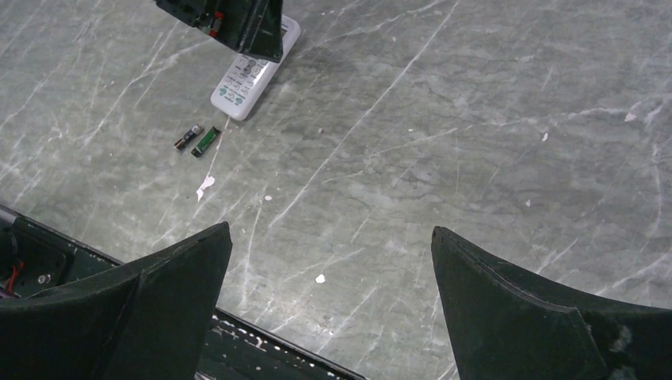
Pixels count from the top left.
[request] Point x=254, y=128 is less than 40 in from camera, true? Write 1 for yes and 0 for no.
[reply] 1
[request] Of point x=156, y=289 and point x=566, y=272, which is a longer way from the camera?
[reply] Point x=566, y=272 lies farther out.
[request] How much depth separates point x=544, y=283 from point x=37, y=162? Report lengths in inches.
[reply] by 15.3 in
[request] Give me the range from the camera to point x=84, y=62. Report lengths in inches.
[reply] About 18.9 in.
